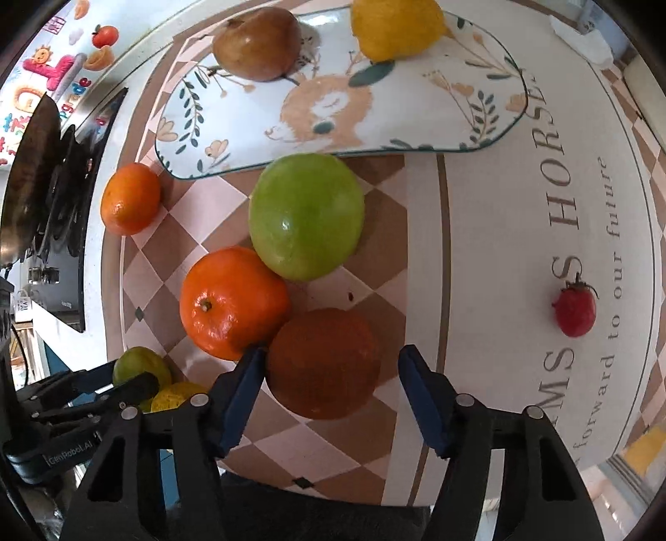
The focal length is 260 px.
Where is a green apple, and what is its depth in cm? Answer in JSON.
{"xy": [306, 199], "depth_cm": 10.2}
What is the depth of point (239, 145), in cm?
15.5
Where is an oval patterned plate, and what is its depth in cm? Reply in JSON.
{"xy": [456, 96], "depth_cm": 11.9}
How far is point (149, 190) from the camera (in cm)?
16.1
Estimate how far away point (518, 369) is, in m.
0.121
